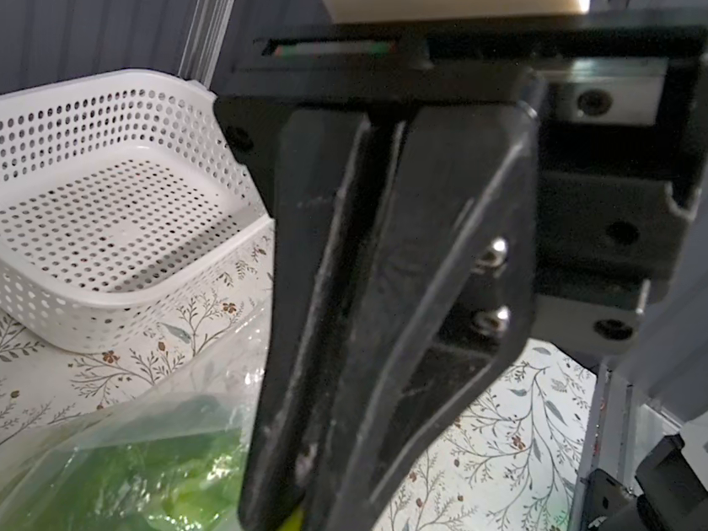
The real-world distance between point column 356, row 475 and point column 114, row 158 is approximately 61 centimeters.
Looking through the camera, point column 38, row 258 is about 47 centimeters away.
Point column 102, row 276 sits 49 centimeters from the camera.
